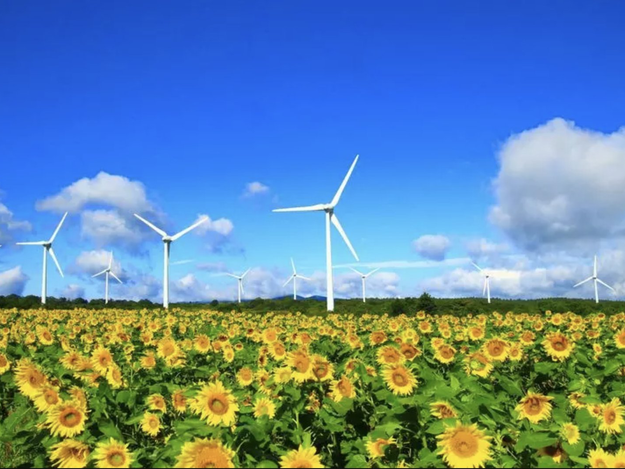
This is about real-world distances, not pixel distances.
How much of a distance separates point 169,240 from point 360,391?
178ft

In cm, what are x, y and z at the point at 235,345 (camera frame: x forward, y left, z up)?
(1009, 132, -193)

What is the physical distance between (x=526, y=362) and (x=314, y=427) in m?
4.69

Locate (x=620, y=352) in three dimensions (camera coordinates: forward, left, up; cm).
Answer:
(947, -509, -196)

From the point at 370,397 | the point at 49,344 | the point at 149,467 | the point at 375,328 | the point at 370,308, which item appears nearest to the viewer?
the point at 149,467

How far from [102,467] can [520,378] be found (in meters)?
5.45

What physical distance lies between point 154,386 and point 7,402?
3.99 m

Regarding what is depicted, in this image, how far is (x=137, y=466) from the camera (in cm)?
363

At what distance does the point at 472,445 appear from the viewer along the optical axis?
373cm

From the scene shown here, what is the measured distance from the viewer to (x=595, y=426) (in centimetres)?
543

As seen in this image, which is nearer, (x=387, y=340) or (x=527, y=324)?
(x=387, y=340)

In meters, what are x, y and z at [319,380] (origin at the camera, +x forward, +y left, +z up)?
(5.65, -0.07, -1.43)

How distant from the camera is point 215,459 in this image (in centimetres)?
316

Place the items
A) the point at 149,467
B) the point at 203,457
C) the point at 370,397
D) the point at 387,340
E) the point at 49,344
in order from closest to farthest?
the point at 203,457 < the point at 149,467 < the point at 370,397 < the point at 387,340 < the point at 49,344

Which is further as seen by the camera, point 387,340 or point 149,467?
point 387,340

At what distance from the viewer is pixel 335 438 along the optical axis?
535 cm

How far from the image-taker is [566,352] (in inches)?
306

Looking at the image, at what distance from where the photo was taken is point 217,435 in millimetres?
3994

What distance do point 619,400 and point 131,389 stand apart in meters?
5.10

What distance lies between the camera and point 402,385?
5637 millimetres

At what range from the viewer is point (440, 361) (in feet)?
27.6

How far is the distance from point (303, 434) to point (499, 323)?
1355 centimetres
